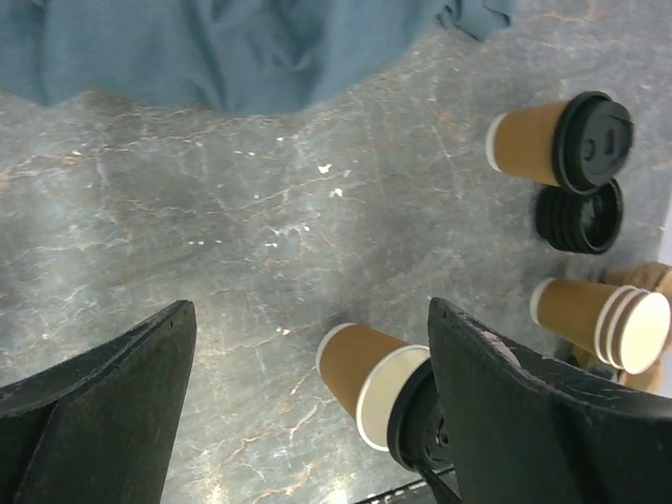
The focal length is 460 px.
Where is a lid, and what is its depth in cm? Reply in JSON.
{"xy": [594, 126], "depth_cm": 37.6}
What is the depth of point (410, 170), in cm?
42.2
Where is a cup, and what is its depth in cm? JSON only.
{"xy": [560, 142], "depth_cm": 37.7}
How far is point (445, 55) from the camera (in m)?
0.414
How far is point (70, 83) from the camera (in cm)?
26.4
